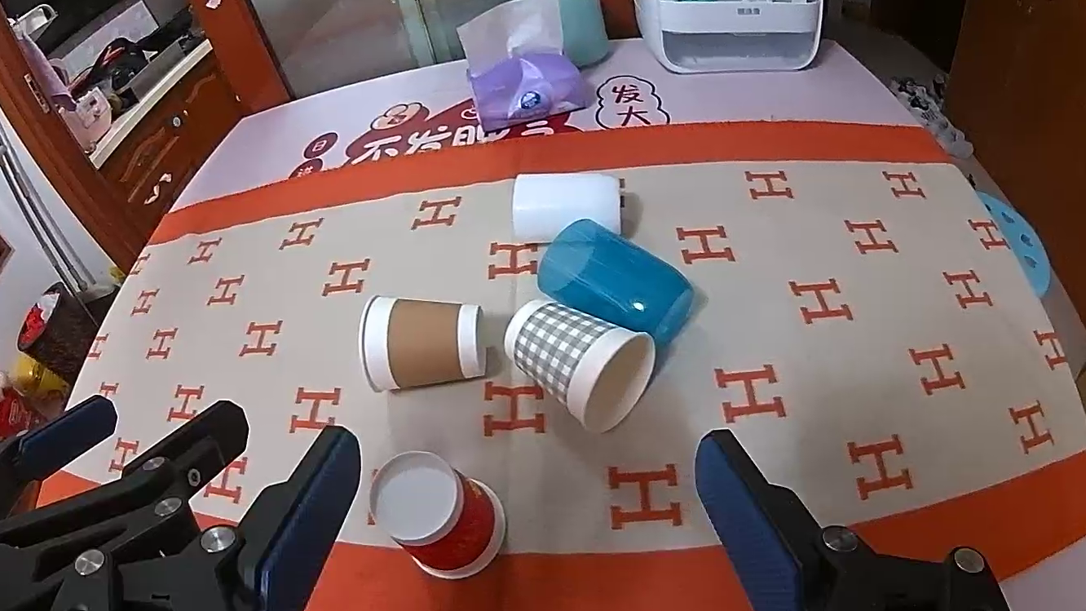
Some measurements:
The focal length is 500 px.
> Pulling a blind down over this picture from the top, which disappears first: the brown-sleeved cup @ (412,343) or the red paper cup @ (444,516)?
The brown-sleeved cup.
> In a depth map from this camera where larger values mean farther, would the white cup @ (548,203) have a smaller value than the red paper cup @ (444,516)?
No.
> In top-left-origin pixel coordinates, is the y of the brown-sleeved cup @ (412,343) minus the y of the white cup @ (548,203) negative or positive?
Positive.
